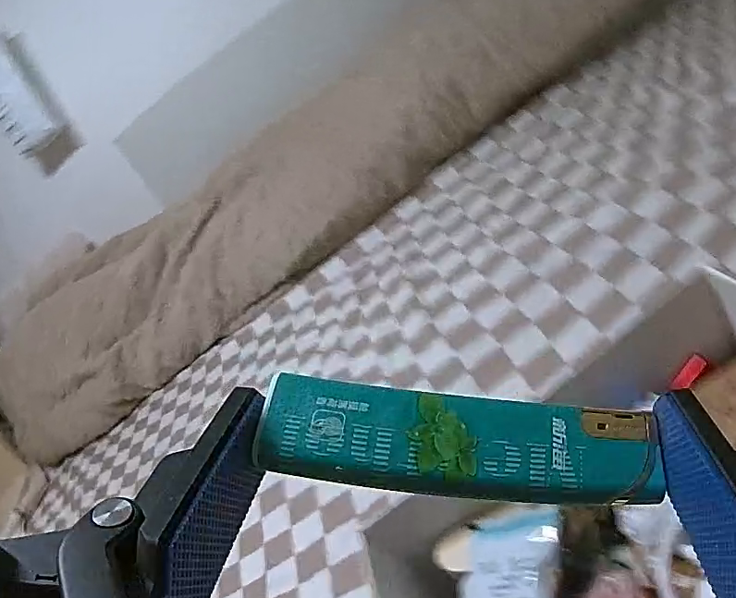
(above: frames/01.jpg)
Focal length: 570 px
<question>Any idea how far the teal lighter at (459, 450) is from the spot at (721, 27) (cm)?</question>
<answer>approximately 86.4 cm</answer>
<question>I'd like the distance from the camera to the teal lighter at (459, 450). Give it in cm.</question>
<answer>approximately 10.2 cm</answer>
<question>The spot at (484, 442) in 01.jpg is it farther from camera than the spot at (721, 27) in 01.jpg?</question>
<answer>nope</answer>
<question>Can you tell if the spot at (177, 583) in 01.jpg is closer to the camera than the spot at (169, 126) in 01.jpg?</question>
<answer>yep</answer>
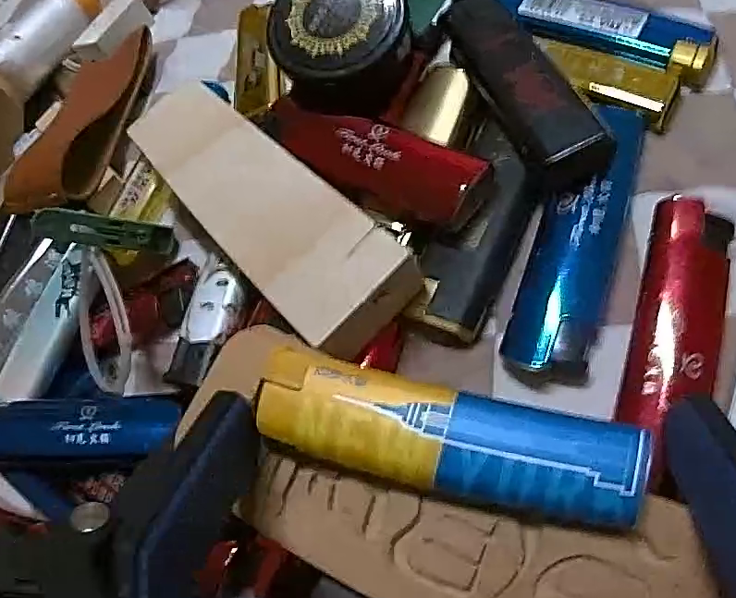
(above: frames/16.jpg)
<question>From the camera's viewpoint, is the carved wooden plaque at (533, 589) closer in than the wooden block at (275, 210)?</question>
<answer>yep</answer>
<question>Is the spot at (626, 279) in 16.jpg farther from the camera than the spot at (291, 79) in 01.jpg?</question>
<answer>nope</answer>
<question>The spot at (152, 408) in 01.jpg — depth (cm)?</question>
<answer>approximately 101.3 cm</answer>
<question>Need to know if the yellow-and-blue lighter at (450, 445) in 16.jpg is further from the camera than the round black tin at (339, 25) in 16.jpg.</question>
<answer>nope</answer>
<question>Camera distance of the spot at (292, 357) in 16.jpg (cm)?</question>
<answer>approximately 11.9 cm</answer>
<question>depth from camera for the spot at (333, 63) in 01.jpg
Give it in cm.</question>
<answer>approximately 114.1 cm</answer>
